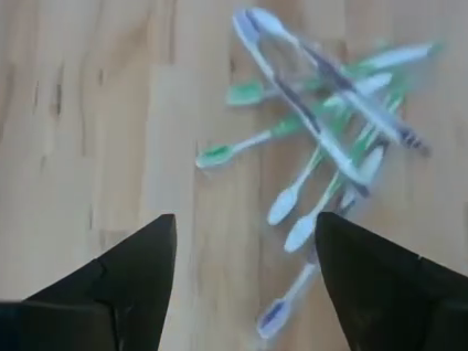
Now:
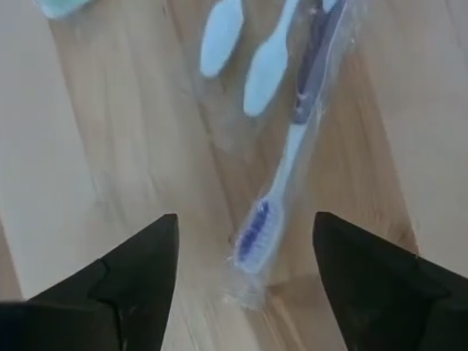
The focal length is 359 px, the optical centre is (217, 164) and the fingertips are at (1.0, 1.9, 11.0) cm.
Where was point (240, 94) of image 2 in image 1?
[284, 238]
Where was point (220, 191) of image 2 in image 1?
[258, 287]
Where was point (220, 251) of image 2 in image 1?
[249, 322]
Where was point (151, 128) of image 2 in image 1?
[231, 241]
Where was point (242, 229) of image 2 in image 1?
[265, 313]
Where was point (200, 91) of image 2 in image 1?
[263, 230]
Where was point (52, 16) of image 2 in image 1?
[199, 165]
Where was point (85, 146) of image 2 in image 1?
[193, 238]
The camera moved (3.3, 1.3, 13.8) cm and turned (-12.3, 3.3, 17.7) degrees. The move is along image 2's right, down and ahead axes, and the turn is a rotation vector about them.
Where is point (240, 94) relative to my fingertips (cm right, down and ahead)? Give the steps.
Match in image 1: (284, 238)
Lens distortion: small
With the camera's turn undone = (284, 238) rotated by (12.3, -3.3, -17.7) degrees = (269, 141)
Shift in y = 141 - 94 = 47 px
Pixels from centre = 141 - 164 = -23 px
Depth = (focal length × move down - pixels from centre × move ahead) / shift = (359 × 1.3 - (-23) × 13.8) / 47 = (466.7 - (-317.4)) / 47 = 784.1 / 47 = 16.7 cm
Right of the camera = (x - centre x) × depth / focal length = (240 - 217) × 16.7 / 359 = 1.1 cm
Down from the camera = (y - centre y) × depth / focal length = (94 - 164) × 16.7 / 359 = -3.3 cm
From the fingertips = (right, down, depth) - fingertips = (1.1, -3.3, 16.7) - (1.0, 1.9, 11.0) = (0.1, -5.2, 5.7) cm
Between the fingers? no
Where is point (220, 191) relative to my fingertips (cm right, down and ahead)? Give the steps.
Match in image 1: (258, 287)
Lens distortion: small
With the camera's turn undone = (258, 287) rotated by (12.3, -3.3, -17.7) degrees = (258, 192)
Shift in x = 258 - 220 = 38 px
Pixels from centre = 258 - 217 = 41 px
Depth = (focal length × move right - pixels from centre × move ahead) / shift = (359 × 3.3 - 41 × 13.8) / 38 = (1184.7 - 565.8) / 38 = 618.9 / 38 = 16.3 cm
Right of the camera = (x - centre x) × depth / focal length = (220 - 217) × 16.3 / 359 = 0.1 cm
Down from the camera = (y - centre y) × depth / focal length = (191 - 164) × 16.3 / 359 = 1.2 cm
From the fingertips = (right, down, depth) - fingertips = (0.1, 1.2, 16.3) - (1.0, 1.9, 11.0) = (-0.9, -0.7, 5.3) cm
Between the fingers? no
